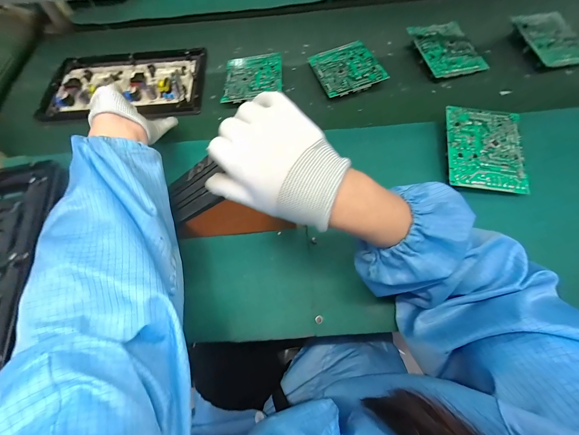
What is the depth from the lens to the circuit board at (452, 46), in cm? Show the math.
Edges: (406, 29), (488, 68)
Actual size across the line of sight: about 18.8 cm
Size in pixels = sqrt((488 - 406)^2 + (68 - 29)^2) = 91 px
Focal length: about 250 px
Distance from the camera = focal length * actual size / size in pixels = 250 * 18.8 / 91 = 51.6 cm
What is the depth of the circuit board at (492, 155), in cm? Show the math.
Edges: (486, 110), (486, 190)
Actual size across the line of sight: about 12.8 cm
Size in pixels = 190 - 110 = 80 px
Distance from the camera = focal length * actual size / size in pixels = 250 * 12.8 / 80 = 40.0 cm
